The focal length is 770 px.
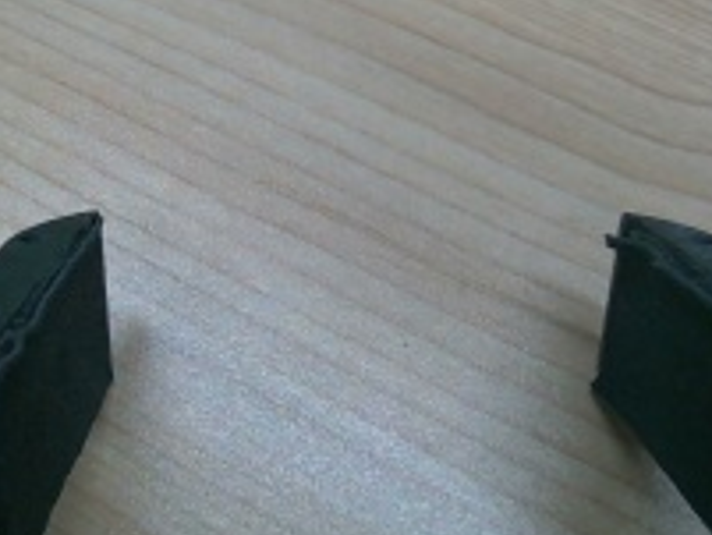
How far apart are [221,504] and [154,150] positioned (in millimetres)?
55

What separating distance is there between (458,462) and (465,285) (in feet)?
0.083

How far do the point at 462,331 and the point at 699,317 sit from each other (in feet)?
0.130

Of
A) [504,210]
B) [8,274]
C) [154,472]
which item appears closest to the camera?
[8,274]

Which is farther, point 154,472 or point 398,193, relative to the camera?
point 398,193

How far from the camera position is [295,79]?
0.128m

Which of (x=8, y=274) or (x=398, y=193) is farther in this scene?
(x=398, y=193)

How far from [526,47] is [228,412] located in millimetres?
80

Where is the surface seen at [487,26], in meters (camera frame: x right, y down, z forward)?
(0.023, -0.043, 0.136)

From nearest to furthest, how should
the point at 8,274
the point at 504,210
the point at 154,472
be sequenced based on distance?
the point at 8,274, the point at 154,472, the point at 504,210

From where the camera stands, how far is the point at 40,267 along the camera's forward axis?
76 mm

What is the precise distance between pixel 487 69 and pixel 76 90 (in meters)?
0.070

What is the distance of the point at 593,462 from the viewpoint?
105mm

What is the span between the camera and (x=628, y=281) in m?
0.087

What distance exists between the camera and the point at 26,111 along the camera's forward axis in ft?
0.398

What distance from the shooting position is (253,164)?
12.0 centimetres

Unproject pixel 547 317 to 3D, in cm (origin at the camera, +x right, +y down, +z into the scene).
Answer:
(2.7, 0.7, 11.3)

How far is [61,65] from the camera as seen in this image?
126mm

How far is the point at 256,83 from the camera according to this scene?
0.127m

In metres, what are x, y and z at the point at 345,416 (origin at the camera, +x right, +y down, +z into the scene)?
(-0.002, 0.020, 0.105)

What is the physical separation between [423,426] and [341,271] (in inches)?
0.98

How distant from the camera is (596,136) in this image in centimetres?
12.7
